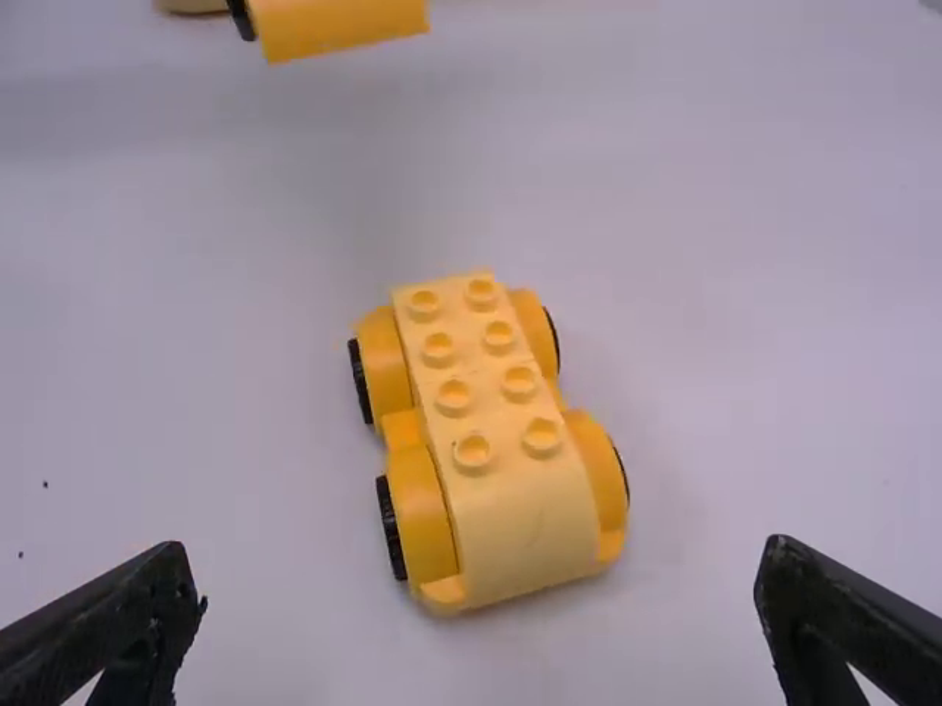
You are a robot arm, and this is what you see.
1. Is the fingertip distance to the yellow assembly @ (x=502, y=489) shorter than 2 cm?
no
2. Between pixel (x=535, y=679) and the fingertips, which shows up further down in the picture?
Pixel (x=535, y=679) is further down in the picture.
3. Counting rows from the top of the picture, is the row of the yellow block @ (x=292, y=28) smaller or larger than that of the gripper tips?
The row number is smaller for the yellow block @ (x=292, y=28).
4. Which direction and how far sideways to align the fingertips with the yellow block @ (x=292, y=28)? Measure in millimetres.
Should be 34 mm left.
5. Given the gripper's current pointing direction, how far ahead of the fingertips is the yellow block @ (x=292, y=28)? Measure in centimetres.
It's 5.2 cm.
